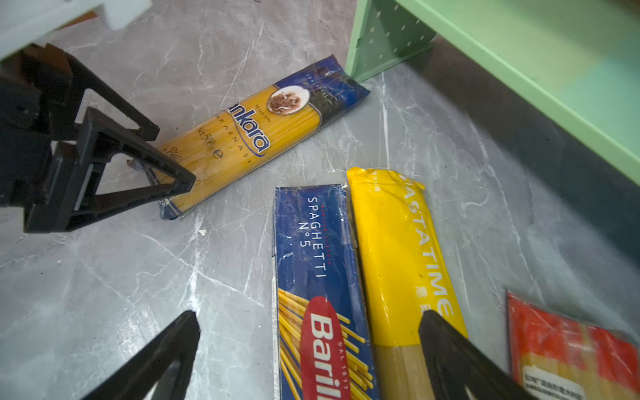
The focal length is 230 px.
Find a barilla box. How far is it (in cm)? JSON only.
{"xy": [323, 343], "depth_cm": 15.7}
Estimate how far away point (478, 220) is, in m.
0.25
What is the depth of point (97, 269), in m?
0.21
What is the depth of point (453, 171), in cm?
27.4
